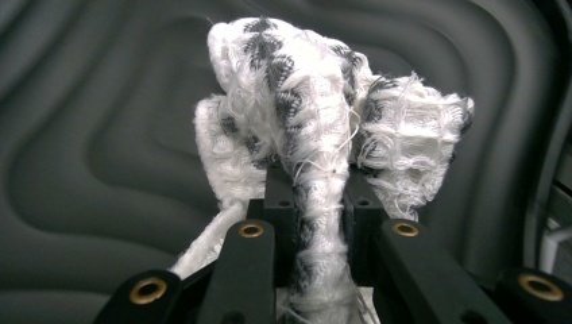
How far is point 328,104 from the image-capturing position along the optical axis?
8.4cm

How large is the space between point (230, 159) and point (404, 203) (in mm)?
64

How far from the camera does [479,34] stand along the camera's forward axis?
0.181 meters

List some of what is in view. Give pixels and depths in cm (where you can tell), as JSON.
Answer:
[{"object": "bunched cloth", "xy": [304, 115], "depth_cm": 8.3}, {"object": "ridged tray", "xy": [101, 122]}]

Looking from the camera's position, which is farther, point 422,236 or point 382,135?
point 382,135

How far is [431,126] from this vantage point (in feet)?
0.305

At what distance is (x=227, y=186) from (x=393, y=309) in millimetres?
70

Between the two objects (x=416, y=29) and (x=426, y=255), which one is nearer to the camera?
(x=426, y=255)

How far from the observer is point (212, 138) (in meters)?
0.113

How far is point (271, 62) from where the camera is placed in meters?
0.084

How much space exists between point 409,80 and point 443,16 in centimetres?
12.5

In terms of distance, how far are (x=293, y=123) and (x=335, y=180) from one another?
20mm

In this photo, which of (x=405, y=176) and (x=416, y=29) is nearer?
(x=405, y=176)

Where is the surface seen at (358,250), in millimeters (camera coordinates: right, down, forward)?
(19, 24, 79)

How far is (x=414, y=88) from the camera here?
9.3 cm

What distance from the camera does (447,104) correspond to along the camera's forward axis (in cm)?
9.3

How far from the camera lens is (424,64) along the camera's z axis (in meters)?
0.184

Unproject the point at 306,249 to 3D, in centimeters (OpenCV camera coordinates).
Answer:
(0.6, 2.4, 7.9)
